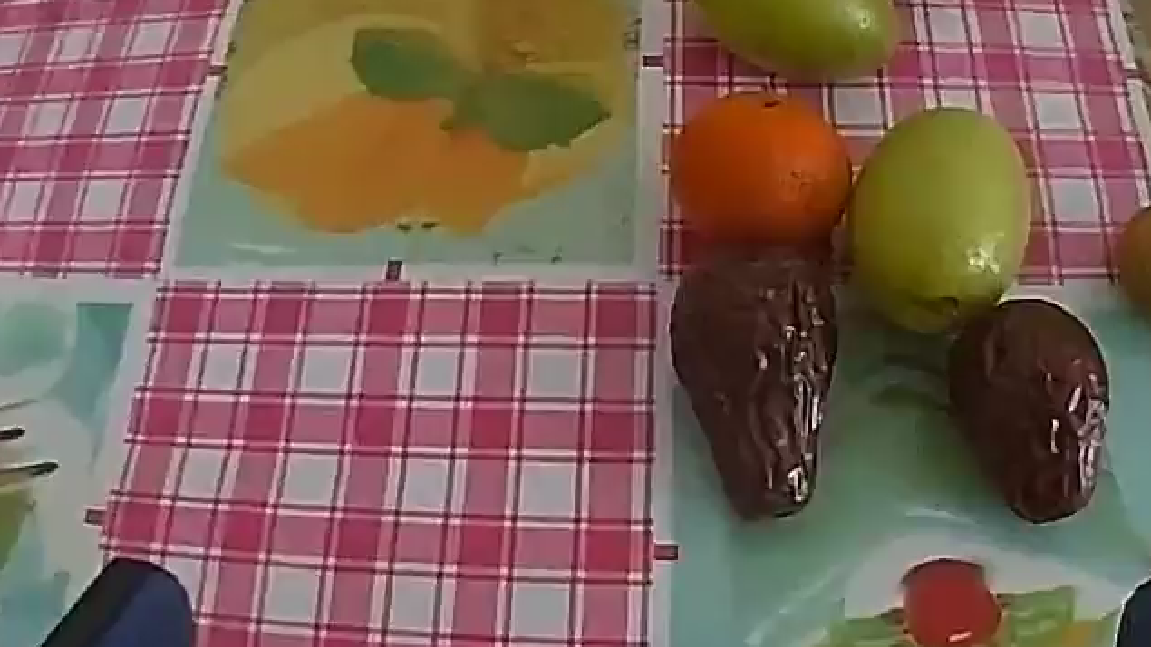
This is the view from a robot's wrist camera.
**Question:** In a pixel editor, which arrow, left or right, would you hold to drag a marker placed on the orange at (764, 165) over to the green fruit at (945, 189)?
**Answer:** right

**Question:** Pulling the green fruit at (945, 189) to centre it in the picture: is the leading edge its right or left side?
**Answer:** left

